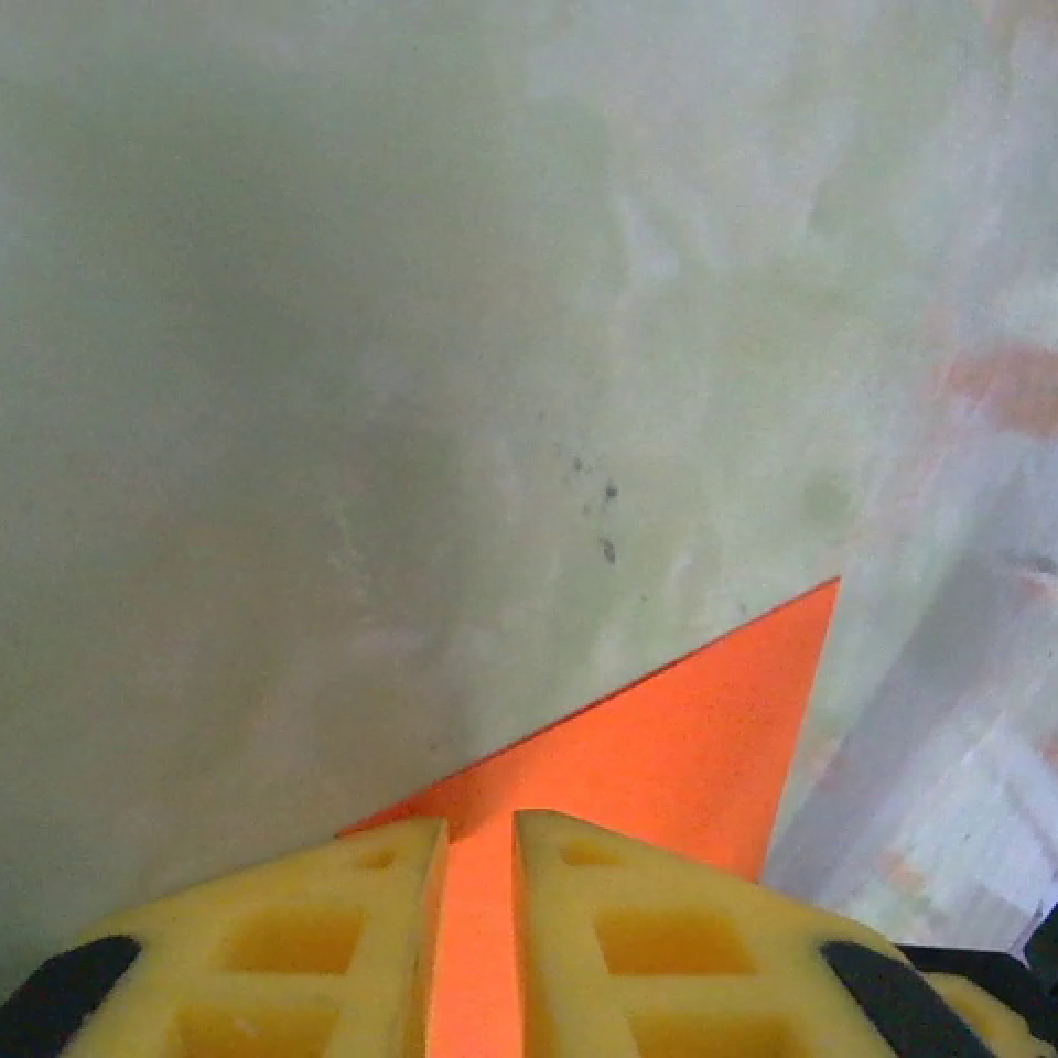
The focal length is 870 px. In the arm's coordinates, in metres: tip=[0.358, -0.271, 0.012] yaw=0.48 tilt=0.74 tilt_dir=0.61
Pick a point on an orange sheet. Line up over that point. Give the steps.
Orange sheet: at (675, 761)
Where the gripper would land: (469, 796)
Gap right in the picture ≈ 0.040 m
Gap up in the picture ≈ -0.018 m, ignoring height (the point only appears above the landing spot because of the viewpoint)
Picture right, in the arm's axes = (cos(yaw), sin(yaw)) = (cos(0.48), sin(0.48)) = (0.887, 0.462)
Picture up, in the arm's axes = (-sin(yaw), cos(yaw)) = (-0.462, 0.887)
Move = gap right · picture right + gap up · picture up = 0.040 · (0.887, 0.462) + (-0.018) · (-0.462, 0.887) = (0.044, 0.003) m
Target = tip + move = (0.358, -0.271) + (0.044, 0.003) = (0.402, -0.268) m
Distance to move = √(0.044² + 0.003²) = 0.044 m
Lined up already (within 0.02 m)? 0.044 ≥ 0.02, so no
